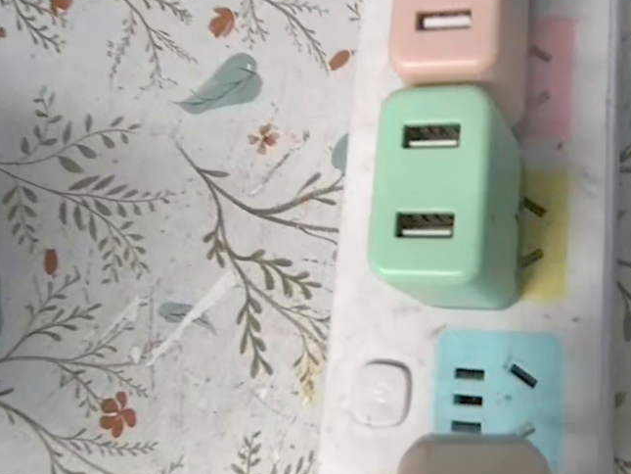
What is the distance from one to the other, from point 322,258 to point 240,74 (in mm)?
75

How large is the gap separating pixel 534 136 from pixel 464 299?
0.173 feet

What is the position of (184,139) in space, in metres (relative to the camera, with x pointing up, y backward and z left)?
(0.034, -0.262, 0.045)

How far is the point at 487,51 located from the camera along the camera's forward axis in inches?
5.29

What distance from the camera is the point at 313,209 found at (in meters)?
0.23

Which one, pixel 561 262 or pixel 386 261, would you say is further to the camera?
pixel 561 262

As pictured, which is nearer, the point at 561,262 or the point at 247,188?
the point at 561,262

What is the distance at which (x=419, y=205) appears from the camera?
0.441ft

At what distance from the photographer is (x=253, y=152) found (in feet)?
0.81

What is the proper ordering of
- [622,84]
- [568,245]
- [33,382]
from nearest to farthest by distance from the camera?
[568,245] → [622,84] → [33,382]

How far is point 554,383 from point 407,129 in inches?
2.81

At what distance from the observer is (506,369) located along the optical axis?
0.540 ft

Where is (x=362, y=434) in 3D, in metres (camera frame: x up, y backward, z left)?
(-0.049, -0.179, -0.014)

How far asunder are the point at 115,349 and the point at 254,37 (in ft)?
0.38

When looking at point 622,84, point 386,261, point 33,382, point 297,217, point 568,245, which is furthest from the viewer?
point 33,382

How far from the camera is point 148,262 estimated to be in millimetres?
258

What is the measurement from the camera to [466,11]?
0.14 m

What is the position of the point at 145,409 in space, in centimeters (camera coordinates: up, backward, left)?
(-5.5, -24.7, 5.4)

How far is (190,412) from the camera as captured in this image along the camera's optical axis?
239mm

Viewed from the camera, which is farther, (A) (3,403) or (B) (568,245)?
(A) (3,403)

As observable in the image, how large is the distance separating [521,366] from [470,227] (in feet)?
0.17

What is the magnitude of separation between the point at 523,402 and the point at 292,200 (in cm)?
10.9

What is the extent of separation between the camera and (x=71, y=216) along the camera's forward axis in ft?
0.91
